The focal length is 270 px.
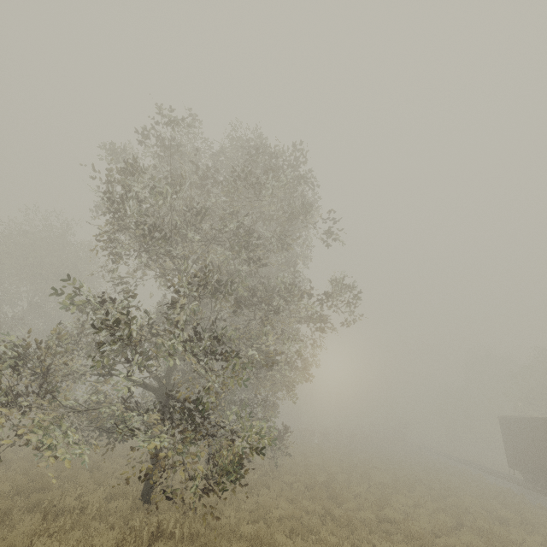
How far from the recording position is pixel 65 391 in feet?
37.8

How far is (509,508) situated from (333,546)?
1473 cm

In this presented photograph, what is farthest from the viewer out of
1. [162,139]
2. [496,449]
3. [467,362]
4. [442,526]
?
[467,362]

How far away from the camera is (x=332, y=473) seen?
17.5 m

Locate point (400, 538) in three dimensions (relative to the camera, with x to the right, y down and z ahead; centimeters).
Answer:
(444, 926, 957)

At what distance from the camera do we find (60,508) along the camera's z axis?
8359 mm

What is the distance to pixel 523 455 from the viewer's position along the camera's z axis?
20109 mm

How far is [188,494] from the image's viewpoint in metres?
10.5

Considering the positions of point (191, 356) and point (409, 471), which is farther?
point (409, 471)

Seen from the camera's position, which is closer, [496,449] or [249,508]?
[249,508]

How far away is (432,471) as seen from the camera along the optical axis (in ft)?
76.9

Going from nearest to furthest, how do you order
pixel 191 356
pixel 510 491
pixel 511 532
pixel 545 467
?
pixel 191 356 < pixel 511 532 < pixel 545 467 < pixel 510 491

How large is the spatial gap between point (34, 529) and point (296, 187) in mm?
11899

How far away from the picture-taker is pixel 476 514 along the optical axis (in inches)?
474

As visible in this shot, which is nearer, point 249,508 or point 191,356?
point 191,356

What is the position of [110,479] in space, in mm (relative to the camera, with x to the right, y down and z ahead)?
(-6581, 8308, 11055)

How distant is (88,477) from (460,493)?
2139 cm

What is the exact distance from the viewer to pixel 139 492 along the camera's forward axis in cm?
1076
